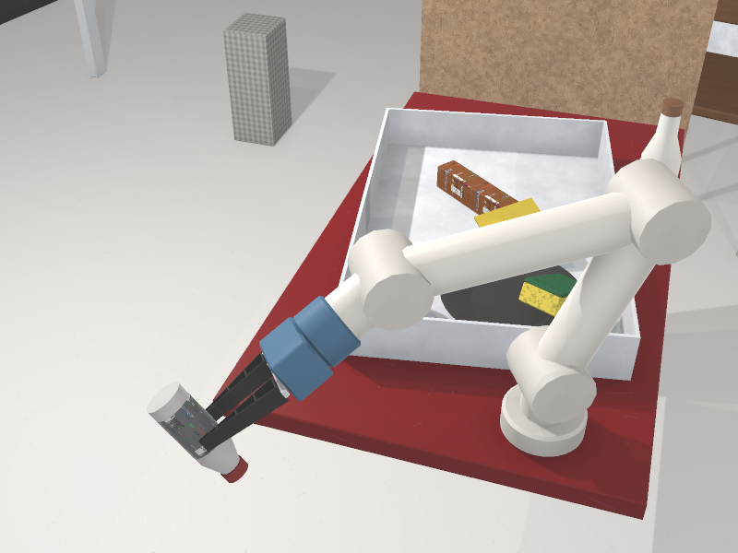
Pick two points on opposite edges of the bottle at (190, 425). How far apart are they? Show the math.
True size ≈ 13.4 cm
Edges: (158, 392), (241, 476)
Size in the image = √((241 − 158)² + (476 − 392)²) = 118 px
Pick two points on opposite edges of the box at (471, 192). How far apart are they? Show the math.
True size ≈ 5.2 cm
Edges: (464, 204), (481, 178)
Size in the image = √((481 − 464)² + (204 − 178)²) = 31 px
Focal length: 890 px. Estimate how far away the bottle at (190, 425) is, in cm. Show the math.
Distance = focal length × true size / size in the image = 890 × 13.4 / 118 = 101.1 cm
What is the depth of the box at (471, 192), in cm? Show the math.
Distance = focal length × true size / size in the image = 890 × 5.2 / 31 = 149.3 cm
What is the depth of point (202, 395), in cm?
230.0
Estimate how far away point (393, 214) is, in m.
1.50
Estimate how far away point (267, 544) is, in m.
1.94
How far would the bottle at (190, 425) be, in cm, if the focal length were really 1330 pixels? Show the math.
Distance = focal length × true size / size in the image = 1330 × 13.4 / 118 = 151.0 cm
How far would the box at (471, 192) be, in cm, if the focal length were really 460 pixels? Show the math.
Distance = focal length × true size / size in the image = 460 × 5.2 / 31 = 77.2 cm
